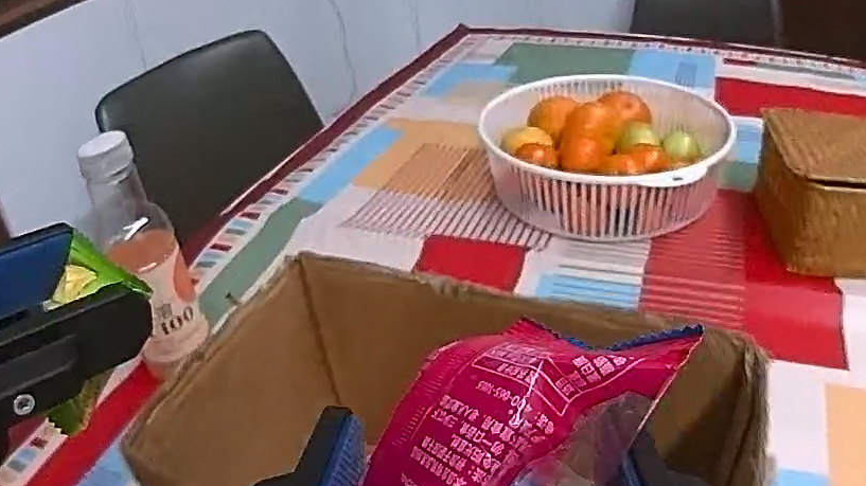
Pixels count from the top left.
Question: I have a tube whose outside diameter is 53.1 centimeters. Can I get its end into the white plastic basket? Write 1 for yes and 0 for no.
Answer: 0

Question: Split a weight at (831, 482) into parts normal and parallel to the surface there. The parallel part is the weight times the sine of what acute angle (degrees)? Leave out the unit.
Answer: 0

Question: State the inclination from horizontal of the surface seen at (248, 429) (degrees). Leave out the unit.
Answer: 89

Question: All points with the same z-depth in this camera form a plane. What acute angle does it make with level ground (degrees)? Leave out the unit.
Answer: 57

